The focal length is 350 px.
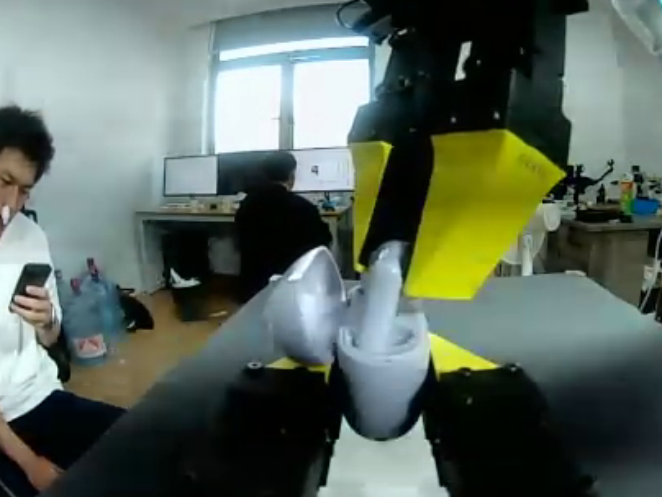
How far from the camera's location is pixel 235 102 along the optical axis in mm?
3013

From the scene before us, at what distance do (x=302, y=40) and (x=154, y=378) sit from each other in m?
2.848

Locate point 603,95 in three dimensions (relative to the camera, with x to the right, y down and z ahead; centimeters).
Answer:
(232.1, -126.3, 205.6)

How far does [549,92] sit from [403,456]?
27.2 cm

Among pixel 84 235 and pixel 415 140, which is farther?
pixel 84 235

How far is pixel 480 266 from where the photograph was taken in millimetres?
72

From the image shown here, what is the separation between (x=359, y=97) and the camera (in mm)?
2808

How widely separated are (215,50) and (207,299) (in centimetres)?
233.7

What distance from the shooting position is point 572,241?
1.382 meters

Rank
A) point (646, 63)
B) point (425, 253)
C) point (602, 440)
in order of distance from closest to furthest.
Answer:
1. point (425, 253)
2. point (602, 440)
3. point (646, 63)

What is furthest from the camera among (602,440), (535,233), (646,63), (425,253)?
(646,63)

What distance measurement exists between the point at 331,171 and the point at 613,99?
2.554 meters

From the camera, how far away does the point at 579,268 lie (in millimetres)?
1323

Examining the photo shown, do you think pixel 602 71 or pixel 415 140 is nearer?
pixel 415 140

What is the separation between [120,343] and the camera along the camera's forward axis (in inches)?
71.51

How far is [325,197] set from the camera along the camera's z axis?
248.3 cm

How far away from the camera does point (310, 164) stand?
7.924 feet

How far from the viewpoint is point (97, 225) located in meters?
2.108

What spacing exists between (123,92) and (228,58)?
118.9 centimetres

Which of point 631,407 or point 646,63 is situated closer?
point 631,407

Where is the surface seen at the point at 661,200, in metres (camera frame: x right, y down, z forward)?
(2.632, -0.288, 1.806)

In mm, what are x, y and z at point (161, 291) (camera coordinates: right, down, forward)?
(-1512, 409, 2798)

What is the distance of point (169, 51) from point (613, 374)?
11.572 feet
